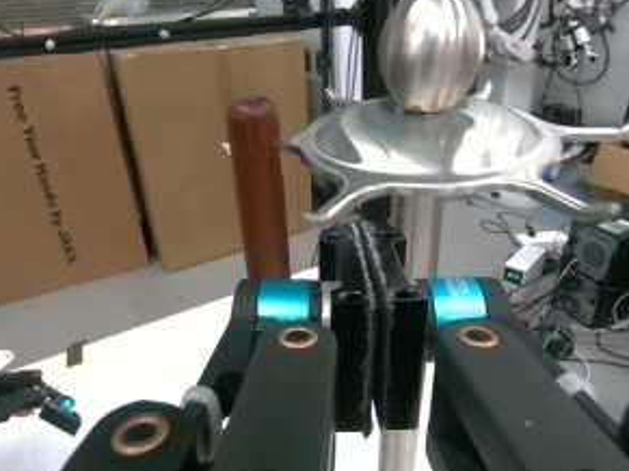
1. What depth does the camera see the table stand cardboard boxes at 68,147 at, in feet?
5.7 feet
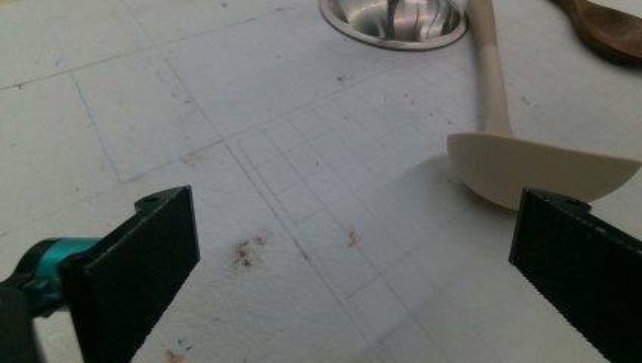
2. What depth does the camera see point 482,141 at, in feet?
0.5 feet
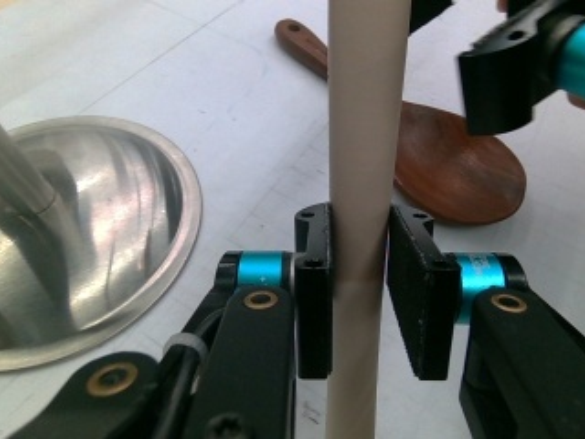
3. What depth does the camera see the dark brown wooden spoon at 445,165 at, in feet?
0.7 feet
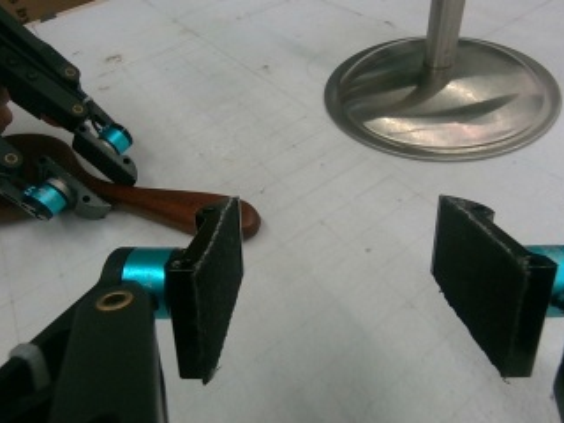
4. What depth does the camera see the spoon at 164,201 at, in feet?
0.7 feet
